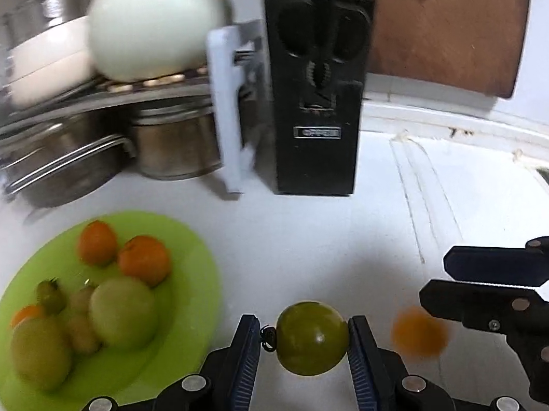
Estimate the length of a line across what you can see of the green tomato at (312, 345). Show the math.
Real span ≈ 2.8 cm
Edges: (312, 300), (312, 376)
Span in the image = 376 − 300 = 76 px
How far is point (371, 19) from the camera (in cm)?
19.3
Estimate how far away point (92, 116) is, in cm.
29.4
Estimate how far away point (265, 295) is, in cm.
23.5
